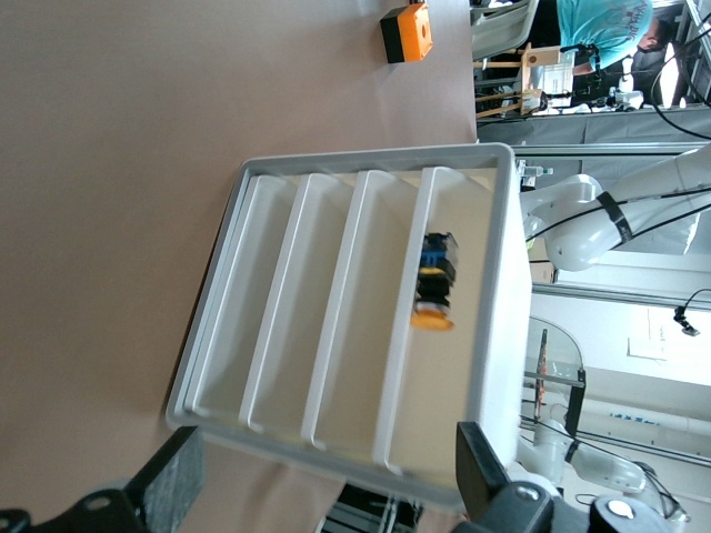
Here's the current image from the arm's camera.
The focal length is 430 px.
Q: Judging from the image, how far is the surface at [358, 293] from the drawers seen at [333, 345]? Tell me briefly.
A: Just about 2.1 inches.
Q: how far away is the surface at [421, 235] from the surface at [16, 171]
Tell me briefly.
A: Roughly 11.7 inches in a straight line.
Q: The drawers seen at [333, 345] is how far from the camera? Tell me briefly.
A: Close to 15.0 inches.
